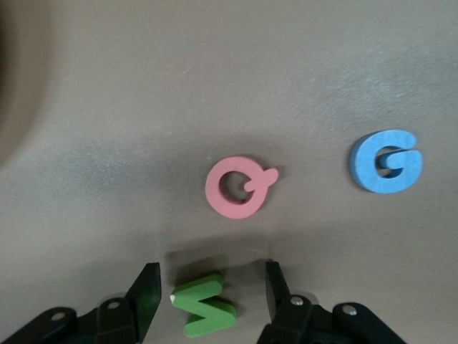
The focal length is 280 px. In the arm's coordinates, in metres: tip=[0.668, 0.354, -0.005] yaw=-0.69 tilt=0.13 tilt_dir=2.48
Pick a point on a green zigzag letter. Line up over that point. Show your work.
Green zigzag letter: pixel (213, 314)
Spot straight below the gripper: (212, 274)
Gap right in the picture ≈ 0.002 m
Gap up in the picture ≈ -0.019 m
Picture right, in the arm's axes = (cos(yaw), sin(yaw)) = (cos(-0.69), sin(-0.69)) = (0.771, -0.637)
Picture up, in the arm's axes = (-sin(yaw), cos(yaw)) = (0.637, 0.771)
Move = gap right · picture right + gap up · picture up = 0.002 · (0.771, -0.637) + (-0.019) · (0.637, 0.771) = (-0.011, -0.016) m
New position = tip + move = (0.668, 0.354) + (-0.011, -0.016) = (0.657, 0.338) m
Length of the move = √((-0.011)² + (-0.016)²) = 0.019 m
Lined up to begin with (within 0.02 m)? 0.019 < 0.02, so yes
